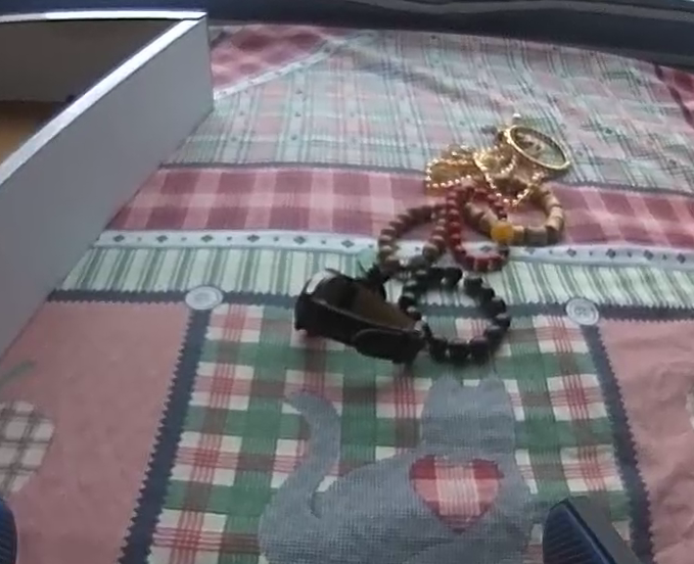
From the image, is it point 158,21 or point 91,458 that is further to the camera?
point 158,21

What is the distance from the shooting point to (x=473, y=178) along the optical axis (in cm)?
48.8

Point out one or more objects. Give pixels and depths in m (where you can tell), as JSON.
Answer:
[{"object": "patchwork cloth", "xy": [128, 422], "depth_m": 0.307}, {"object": "black bead bracelet", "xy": [460, 313]}, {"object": "long white box", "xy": [35, 197], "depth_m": 0.342}]

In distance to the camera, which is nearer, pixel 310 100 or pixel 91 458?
pixel 91 458

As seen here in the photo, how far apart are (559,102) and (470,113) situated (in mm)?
114

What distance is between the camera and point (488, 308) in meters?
0.39

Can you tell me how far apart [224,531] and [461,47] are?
2.081 feet

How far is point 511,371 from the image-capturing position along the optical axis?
0.35 m

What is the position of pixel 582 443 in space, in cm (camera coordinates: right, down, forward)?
(12.7, 8.4, 31.2)

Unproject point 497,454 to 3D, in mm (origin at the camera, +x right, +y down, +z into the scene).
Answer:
(78, 86, 307)

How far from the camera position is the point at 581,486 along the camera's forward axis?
29.1 centimetres

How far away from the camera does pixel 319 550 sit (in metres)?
0.26

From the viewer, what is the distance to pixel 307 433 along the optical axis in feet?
1.02

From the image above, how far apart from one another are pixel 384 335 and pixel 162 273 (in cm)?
15.8

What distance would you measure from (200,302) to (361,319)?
0.344ft

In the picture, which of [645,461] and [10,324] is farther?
[10,324]

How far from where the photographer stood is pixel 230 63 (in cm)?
66.9

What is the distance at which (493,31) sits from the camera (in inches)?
29.38
